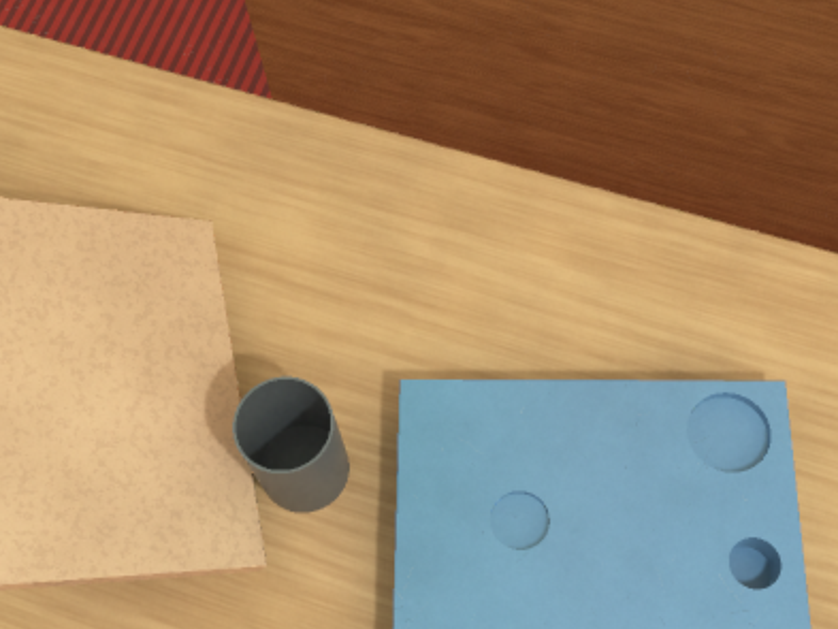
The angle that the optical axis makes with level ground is 67 deg.
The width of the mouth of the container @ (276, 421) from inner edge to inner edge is 4 cm.
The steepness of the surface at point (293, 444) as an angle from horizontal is 0 deg.
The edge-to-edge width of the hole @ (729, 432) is 3 cm.
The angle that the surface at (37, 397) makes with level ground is 35 deg.
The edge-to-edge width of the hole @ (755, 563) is 2 cm.
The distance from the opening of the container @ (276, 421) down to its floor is 6 cm.
